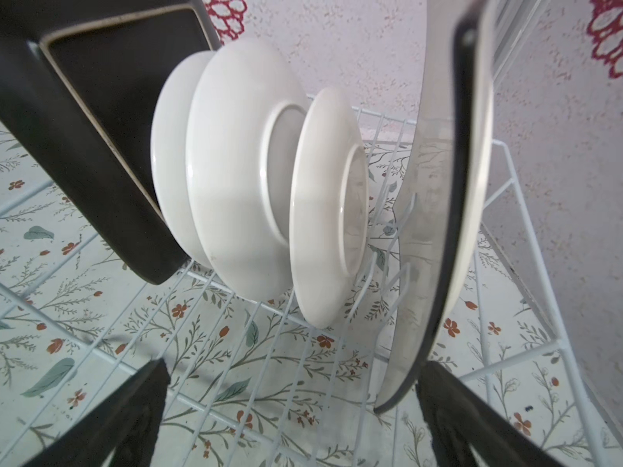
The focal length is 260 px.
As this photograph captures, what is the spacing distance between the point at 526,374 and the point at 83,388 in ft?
1.226

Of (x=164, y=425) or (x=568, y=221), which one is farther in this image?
(x=568, y=221)

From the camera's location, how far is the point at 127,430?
0.238ft

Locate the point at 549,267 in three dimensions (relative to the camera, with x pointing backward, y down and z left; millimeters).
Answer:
(-354, 40, -301)

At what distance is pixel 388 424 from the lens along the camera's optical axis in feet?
0.687

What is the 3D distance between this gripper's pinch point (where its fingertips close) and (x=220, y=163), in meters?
0.105

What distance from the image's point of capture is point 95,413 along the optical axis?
6.5 centimetres

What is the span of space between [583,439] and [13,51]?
0.448 metres

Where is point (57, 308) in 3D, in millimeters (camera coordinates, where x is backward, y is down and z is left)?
(-223, 64, 231)

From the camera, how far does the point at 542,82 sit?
36.4 centimetres

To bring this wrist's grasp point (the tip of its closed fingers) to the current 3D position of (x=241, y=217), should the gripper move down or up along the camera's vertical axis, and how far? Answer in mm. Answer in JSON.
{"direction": "up", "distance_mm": 57}

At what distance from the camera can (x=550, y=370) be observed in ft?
0.850

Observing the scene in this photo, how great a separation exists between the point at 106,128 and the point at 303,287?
15.5 centimetres

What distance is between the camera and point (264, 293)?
0.201 metres

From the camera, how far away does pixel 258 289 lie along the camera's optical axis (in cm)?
19.4

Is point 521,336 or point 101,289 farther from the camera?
point 521,336

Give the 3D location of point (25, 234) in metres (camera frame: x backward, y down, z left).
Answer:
(-0.263, 0.001, 0.311)

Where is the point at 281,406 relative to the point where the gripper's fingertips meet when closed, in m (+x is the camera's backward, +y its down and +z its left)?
(-0.109, 0.077, 0.017)

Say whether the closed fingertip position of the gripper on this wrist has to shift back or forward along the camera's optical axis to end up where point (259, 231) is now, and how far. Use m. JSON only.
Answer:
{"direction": "forward", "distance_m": 0.070}

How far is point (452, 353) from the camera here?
25.4 cm

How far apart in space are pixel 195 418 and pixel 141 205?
0.153 m

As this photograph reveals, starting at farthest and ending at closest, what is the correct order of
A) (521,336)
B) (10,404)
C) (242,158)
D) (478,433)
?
(521,336), (10,404), (242,158), (478,433)

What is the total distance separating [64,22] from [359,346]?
0.293 m

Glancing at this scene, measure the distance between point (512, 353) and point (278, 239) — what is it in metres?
0.251

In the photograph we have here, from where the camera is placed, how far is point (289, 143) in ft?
0.590

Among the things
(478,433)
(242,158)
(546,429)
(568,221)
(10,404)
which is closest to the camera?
(478,433)

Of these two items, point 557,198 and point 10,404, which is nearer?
point 10,404
